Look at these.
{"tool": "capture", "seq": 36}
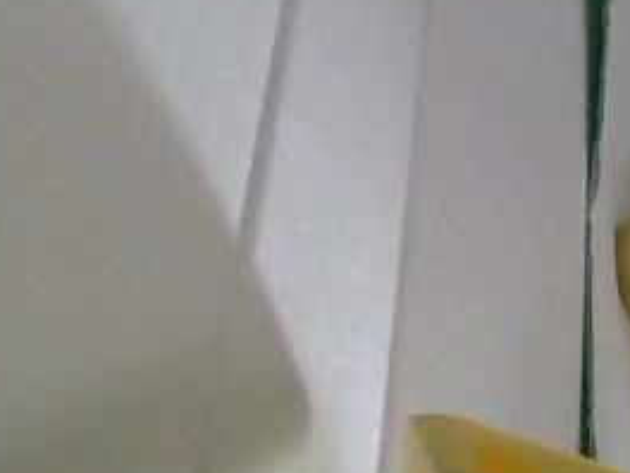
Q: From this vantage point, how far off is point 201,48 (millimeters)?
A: 96
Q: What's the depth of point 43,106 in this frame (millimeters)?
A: 78
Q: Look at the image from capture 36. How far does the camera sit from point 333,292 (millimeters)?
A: 110
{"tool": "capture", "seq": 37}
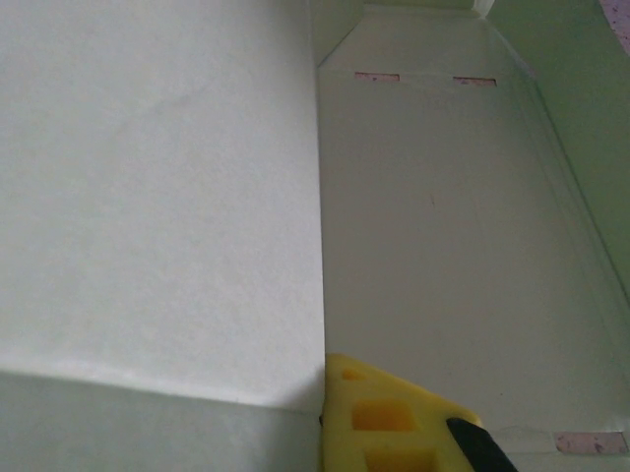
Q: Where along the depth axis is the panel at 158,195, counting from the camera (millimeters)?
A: 64
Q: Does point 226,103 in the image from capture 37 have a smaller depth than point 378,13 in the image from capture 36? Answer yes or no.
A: Yes.
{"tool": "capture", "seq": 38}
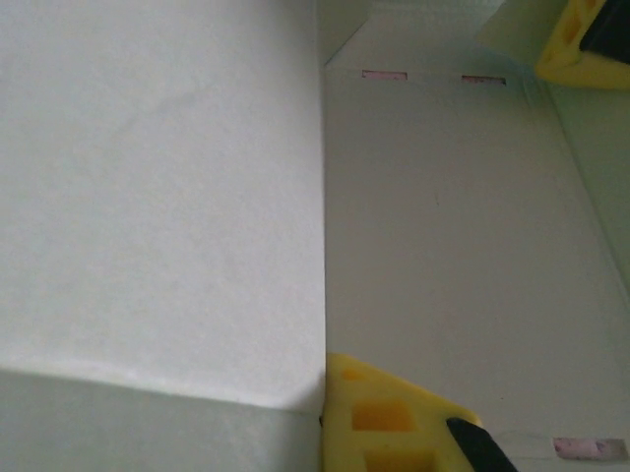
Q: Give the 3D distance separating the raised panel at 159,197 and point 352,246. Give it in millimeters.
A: 77
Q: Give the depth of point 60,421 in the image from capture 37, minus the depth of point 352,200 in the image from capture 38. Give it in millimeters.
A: -94
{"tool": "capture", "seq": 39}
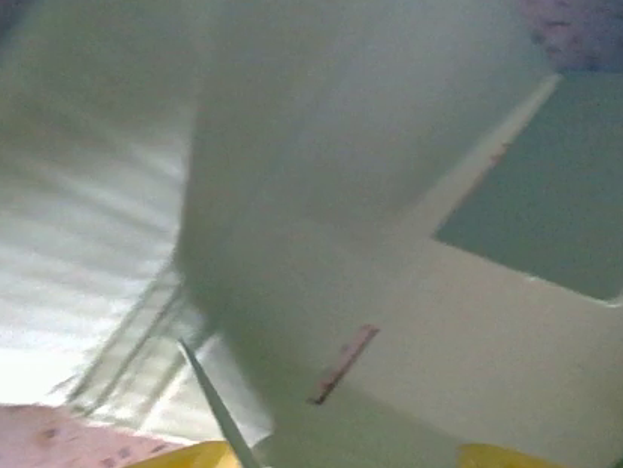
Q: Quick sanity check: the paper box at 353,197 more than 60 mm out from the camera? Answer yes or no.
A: Yes.
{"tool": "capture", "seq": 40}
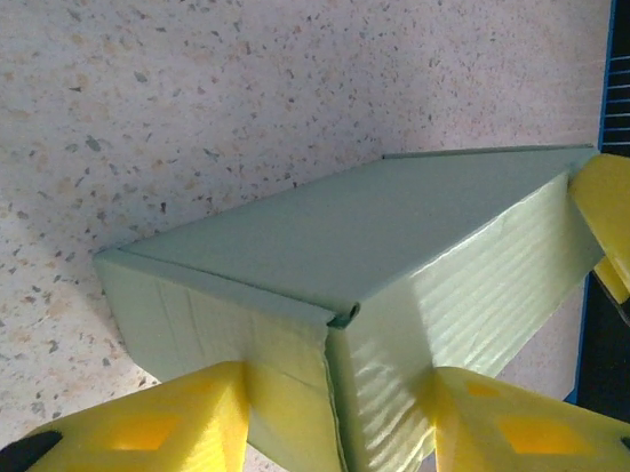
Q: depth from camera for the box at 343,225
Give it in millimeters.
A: 123
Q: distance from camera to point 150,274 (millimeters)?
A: 114
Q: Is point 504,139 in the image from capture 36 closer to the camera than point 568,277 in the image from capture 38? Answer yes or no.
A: No.
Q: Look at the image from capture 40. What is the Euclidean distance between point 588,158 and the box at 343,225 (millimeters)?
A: 89
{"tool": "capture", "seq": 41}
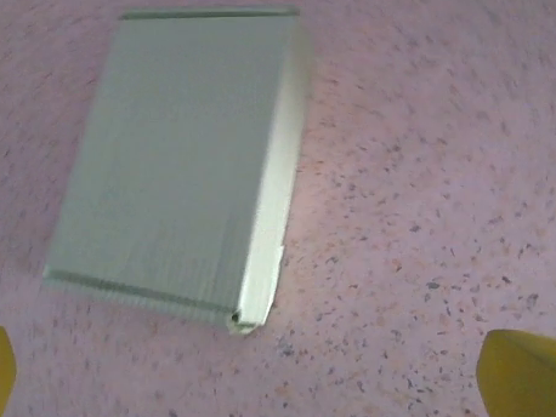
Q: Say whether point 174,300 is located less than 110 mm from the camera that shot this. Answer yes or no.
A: No.
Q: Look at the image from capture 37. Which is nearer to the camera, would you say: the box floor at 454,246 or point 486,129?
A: box floor at 454,246
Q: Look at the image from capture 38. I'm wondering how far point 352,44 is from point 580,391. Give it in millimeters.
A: 162
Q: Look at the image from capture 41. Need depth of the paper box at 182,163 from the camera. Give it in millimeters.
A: 215
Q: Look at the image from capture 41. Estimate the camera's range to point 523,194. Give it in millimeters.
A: 219
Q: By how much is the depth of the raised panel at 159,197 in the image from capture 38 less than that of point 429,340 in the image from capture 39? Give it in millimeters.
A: 66
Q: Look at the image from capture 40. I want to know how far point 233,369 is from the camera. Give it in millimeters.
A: 86
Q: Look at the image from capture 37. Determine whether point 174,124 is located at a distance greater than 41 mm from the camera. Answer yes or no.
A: Yes.
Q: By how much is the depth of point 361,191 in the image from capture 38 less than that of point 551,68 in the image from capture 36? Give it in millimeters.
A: 36
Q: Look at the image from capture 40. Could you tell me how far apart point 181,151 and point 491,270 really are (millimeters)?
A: 108
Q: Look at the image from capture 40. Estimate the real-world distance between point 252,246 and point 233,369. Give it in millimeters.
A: 40
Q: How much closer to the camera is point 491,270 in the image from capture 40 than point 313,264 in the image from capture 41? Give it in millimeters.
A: 126
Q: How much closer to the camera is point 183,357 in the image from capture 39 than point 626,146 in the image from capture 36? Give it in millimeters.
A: 97
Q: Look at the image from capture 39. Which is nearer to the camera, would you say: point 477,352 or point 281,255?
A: point 281,255
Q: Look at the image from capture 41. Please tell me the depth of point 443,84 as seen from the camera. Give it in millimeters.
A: 239
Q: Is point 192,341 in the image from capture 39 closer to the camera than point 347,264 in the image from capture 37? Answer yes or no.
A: Yes.
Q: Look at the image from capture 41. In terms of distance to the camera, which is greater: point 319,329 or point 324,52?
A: point 324,52
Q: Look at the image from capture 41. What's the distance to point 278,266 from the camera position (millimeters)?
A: 233
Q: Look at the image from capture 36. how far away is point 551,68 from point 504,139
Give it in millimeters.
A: 30
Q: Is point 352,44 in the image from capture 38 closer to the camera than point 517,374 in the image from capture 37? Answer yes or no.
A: No.
